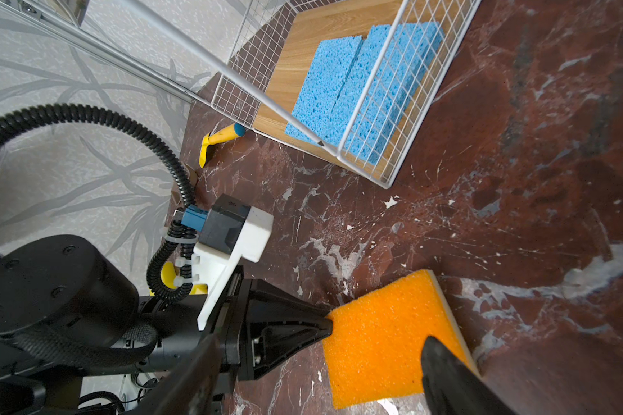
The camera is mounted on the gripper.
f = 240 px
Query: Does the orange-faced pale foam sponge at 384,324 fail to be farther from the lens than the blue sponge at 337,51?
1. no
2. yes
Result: 2
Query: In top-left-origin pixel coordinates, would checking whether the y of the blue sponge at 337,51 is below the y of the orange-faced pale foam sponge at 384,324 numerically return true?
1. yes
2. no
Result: 1
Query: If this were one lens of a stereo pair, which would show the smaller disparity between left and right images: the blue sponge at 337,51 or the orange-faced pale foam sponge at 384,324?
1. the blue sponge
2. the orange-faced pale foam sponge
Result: 1
